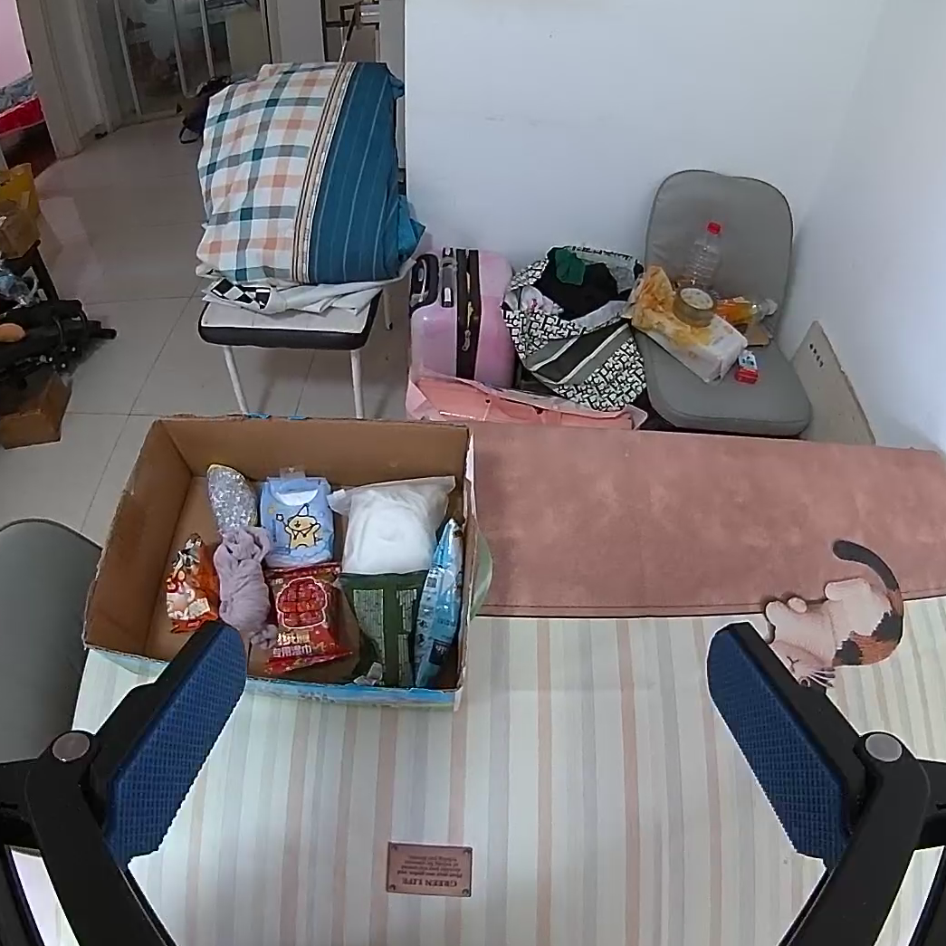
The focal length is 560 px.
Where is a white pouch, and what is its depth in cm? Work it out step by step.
Pixel: (394, 527)
Edge pixels: (346, 533), (444, 522)
Size in the image = sqrt((444 - 346)^2 + (533 - 522)^2) = 99 px
True size ≈ 9.3 cm
Depth = focal length * true size / size in the image = 560 * 9.3 / 99 = 52.6 cm
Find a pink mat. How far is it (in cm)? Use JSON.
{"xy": [706, 513], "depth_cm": 61.5}
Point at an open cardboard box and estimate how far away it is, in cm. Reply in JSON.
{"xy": [127, 522], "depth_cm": 46.7}
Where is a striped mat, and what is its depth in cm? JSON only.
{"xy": [570, 758], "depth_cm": 45.8}
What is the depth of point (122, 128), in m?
3.17
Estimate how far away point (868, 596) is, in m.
0.55
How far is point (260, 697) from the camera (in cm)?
47.3
